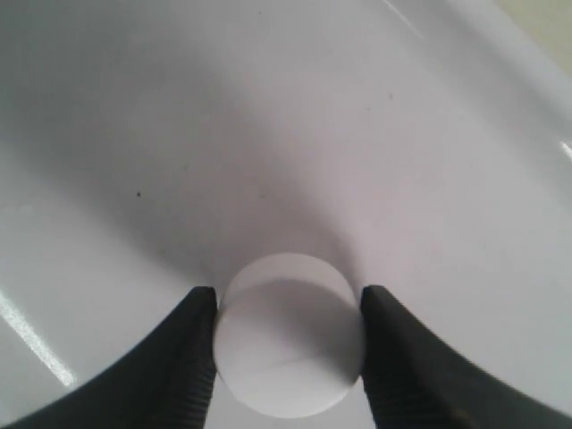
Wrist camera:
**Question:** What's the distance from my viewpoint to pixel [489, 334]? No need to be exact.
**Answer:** ~136 mm

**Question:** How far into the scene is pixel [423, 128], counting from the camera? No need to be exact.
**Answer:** ~125 mm

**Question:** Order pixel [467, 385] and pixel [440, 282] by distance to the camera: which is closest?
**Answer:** pixel [467, 385]

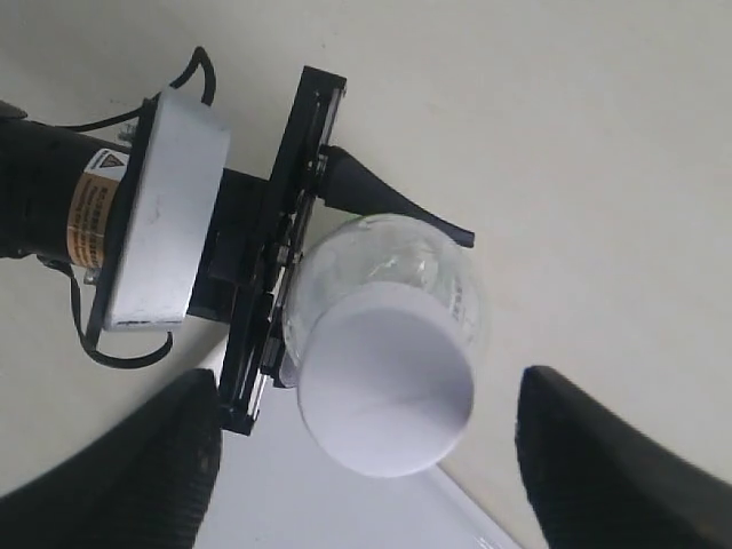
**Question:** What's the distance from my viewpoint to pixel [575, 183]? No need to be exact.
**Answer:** ~356 mm

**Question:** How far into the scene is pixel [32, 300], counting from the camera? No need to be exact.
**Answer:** ~375 mm

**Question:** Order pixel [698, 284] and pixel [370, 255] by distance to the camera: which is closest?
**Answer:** pixel [370, 255]

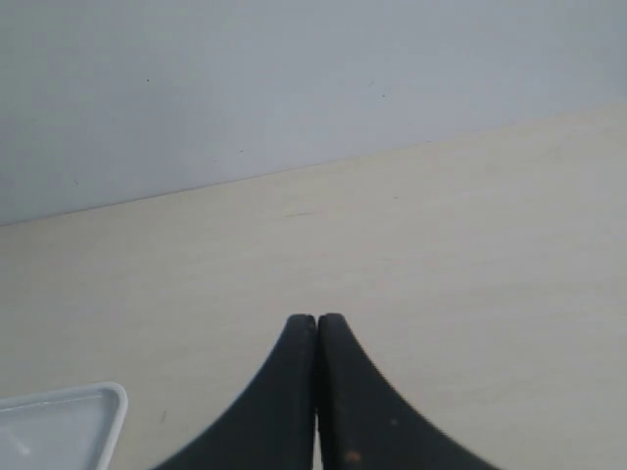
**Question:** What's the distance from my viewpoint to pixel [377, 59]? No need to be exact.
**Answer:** ~617 mm

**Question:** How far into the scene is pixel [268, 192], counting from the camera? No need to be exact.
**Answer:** ~637 mm

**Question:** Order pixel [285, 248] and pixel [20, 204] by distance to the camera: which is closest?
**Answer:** pixel [285, 248]

